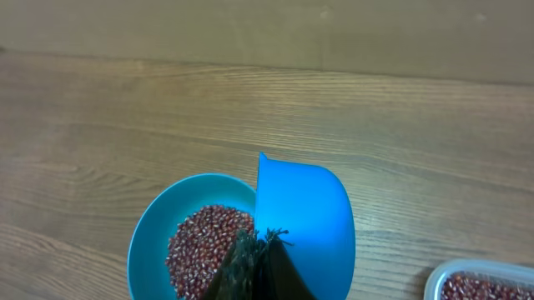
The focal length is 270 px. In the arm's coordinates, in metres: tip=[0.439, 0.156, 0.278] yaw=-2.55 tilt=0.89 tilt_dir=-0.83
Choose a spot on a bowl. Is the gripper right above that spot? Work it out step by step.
Bowl: pixel (204, 190)
Spot straight below the gripper: (304, 269)
Offset right in the image ≈ -0.116 m
Offset up in the image ≈ 0.090 m
Image right, in the arm's axes = (cos(yaw), sin(yaw)) = (cos(-2.55), sin(-2.55)) = (-0.830, -0.558)
Image up, in the arm's axes = (-sin(yaw), cos(yaw)) = (0.558, -0.830)
Move = offset right × image right + offset up × image up = -0.116 × (-0.830, -0.558) + 0.090 × (0.558, -0.830) = (0.147, -0.010) m
Target = tip + move = (0.439, 0.156) + (0.147, -0.010) = (0.586, 0.146) m
Distance to move = √(0.147² + (-0.010)²) = 0.147 m
Lined up (within 0.02 m)? 0.147 ≥ 0.02, so no
